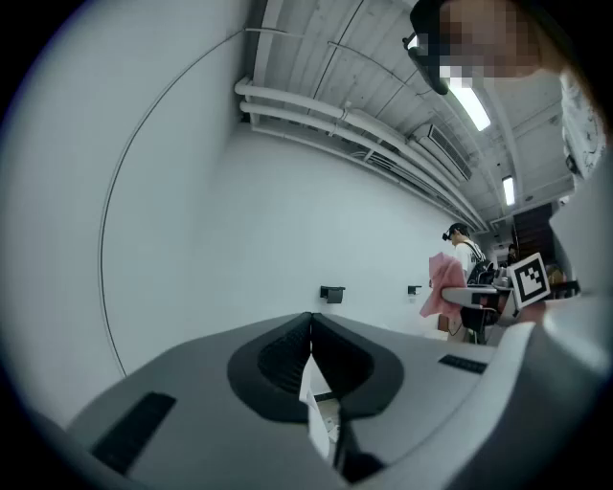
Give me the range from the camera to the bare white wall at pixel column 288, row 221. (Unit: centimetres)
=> It's roughly 119.2 cm from the lens.
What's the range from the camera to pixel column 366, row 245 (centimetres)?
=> Roughly 138.4 cm.
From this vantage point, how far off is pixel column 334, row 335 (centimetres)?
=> About 7.9 cm from the camera.
